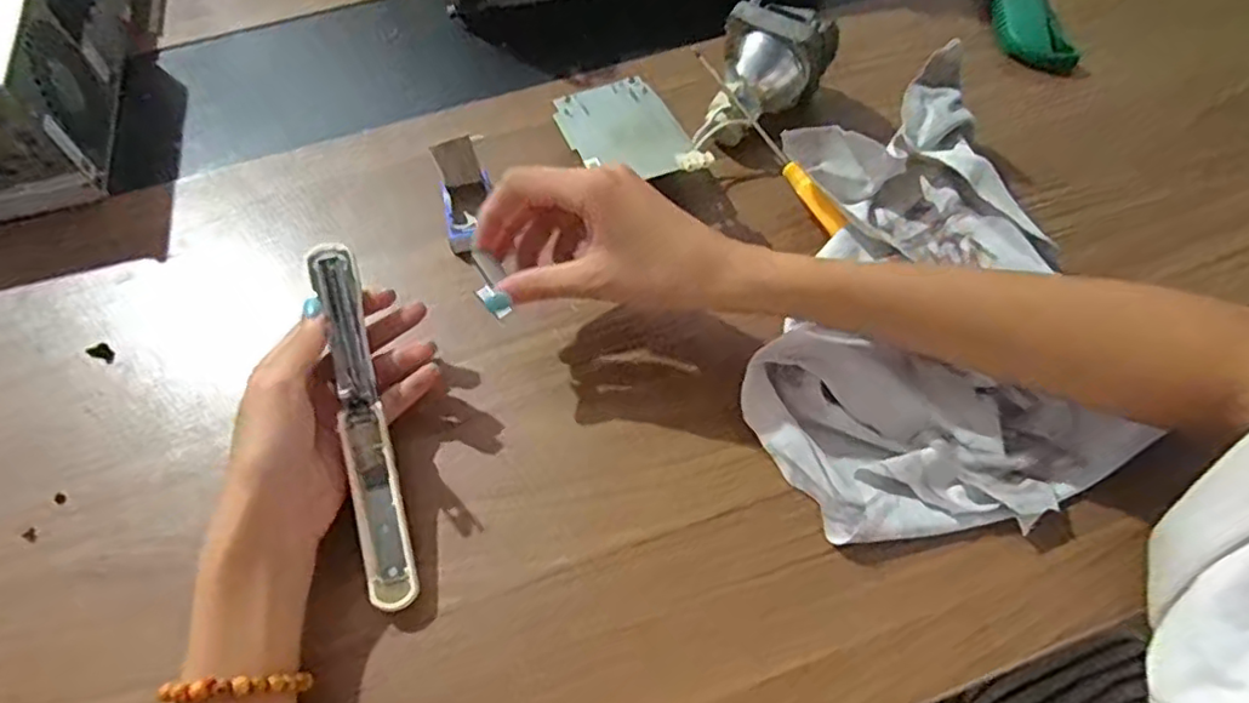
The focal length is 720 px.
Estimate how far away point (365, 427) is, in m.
0.328
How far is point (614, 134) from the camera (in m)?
0.439
